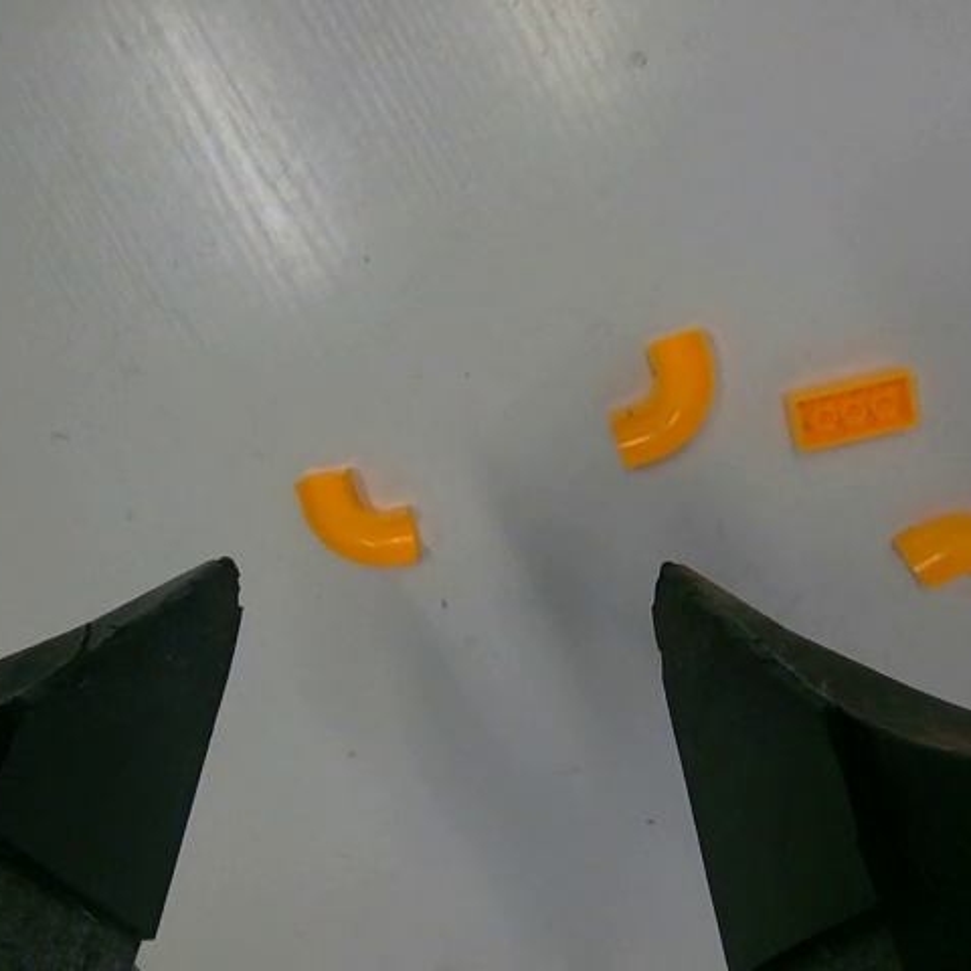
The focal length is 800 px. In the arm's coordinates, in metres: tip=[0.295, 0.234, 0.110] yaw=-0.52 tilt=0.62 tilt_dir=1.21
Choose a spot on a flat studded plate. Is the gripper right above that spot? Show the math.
Flat studded plate: at (852, 409)
Spot straight below the gripper: (492, 457)
Error right in the image ~ 0.100 m
Error up in the image ~ 0.018 m
Image right, in the arm's axes = (cos(yaw), sin(yaw)) = (cos(-0.52), sin(-0.52)) = (0.868, -0.497)
Image up, in the arm's axes = (-sin(yaw), cos(yaw)) = (0.497, 0.868)
Move = error right * image right + error up * image up = 0.100 * (0.868, -0.497) + 0.018 * (0.497, 0.868) = (0.096, -0.034) m
New position = tip + move = (0.295, 0.234) + (0.096, -0.034) = (0.391, 0.200) m
Distance to move = sqrt(0.096**2 + (-0.034)**2) = 0.102 m
Lined up (within 0.02 m)? 0.102 >= 0.02, so no
